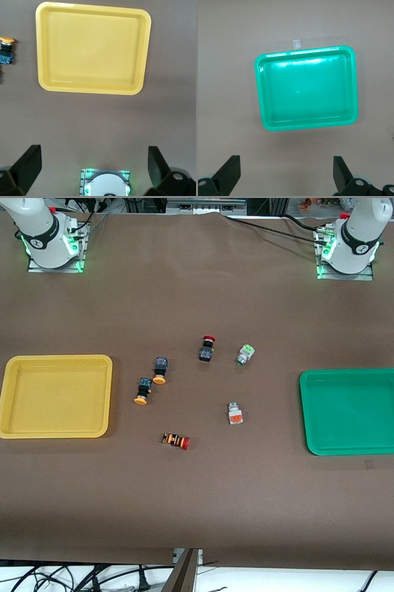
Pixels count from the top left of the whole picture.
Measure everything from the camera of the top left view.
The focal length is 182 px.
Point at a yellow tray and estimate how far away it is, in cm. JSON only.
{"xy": [93, 48], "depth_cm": 57.2}
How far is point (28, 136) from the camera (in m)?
0.658
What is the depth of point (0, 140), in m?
0.659
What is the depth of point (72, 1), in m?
0.528
